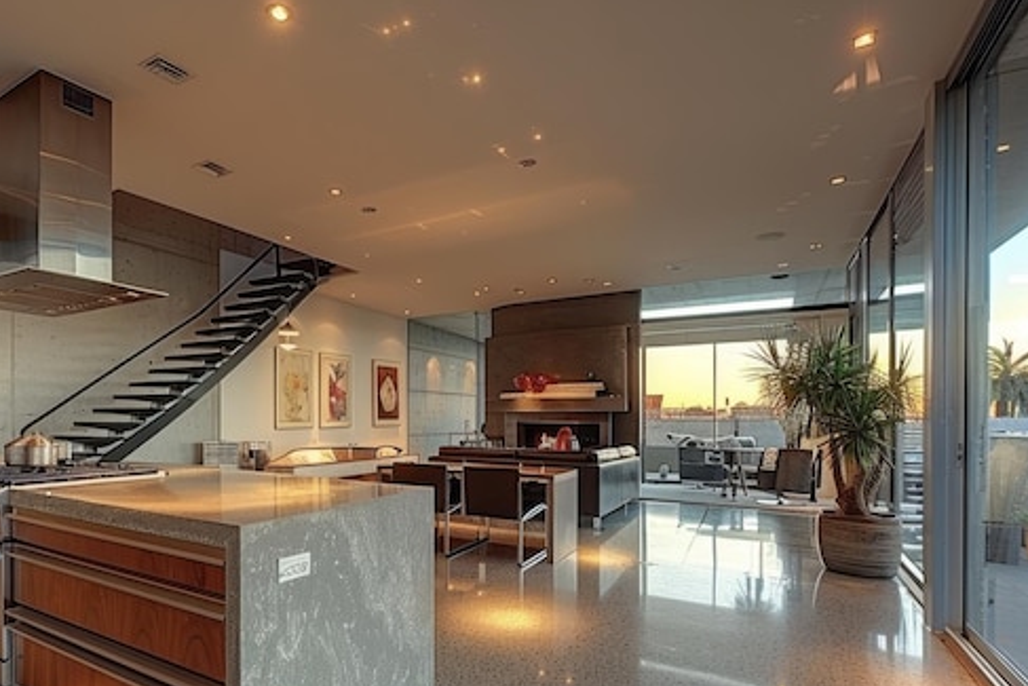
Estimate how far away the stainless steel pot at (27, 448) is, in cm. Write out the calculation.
Opposite edges: (3, 450), (57, 450)
Real size ~ 28.3 cm
Size in pixels = 57 - 3 = 54 px
Focal length ~ 620 px
Distance from the camera = focal length * real size / size in pixels = 620 * 28.3 / 54 = 324.9 cm
